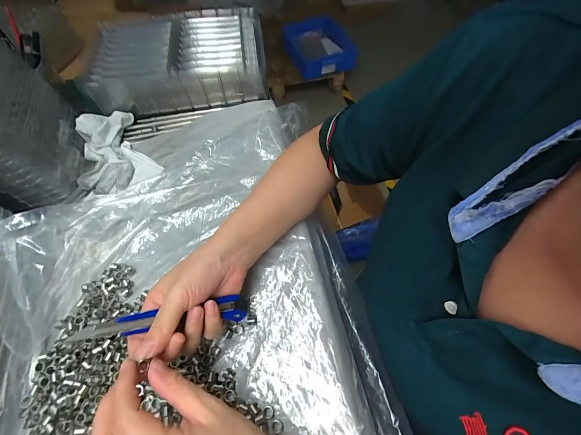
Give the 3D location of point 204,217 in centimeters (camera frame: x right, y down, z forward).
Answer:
(-11.6, 0.0, 38.1)

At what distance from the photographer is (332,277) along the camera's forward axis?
1.191 feet

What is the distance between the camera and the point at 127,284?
13.36 inches

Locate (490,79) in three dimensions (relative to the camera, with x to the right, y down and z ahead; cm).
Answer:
(12.6, -8.8, 17.8)

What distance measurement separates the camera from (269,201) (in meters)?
0.33

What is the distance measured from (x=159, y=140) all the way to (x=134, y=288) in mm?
229

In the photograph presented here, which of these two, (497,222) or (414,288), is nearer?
(497,222)

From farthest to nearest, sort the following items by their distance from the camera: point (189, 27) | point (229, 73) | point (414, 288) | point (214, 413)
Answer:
point (189, 27) → point (229, 73) → point (414, 288) → point (214, 413)

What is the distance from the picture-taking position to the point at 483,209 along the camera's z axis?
6.74 inches

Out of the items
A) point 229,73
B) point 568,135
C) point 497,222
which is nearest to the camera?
point 568,135

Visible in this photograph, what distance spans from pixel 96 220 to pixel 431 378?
0.42 metres

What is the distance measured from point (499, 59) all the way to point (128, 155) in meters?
0.45

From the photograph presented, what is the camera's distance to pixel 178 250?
0.36m

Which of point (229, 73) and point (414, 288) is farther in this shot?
point (229, 73)

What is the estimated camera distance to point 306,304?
319mm

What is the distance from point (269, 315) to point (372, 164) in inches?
7.93

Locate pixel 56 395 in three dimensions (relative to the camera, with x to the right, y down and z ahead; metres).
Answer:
(-0.232, 0.177, 0.279)

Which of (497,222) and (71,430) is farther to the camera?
(71,430)

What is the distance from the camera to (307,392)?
27.9cm

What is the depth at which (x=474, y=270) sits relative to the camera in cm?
18.5

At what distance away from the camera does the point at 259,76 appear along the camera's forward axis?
0.46 metres

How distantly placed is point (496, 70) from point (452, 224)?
99mm

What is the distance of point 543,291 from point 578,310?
0.02 meters
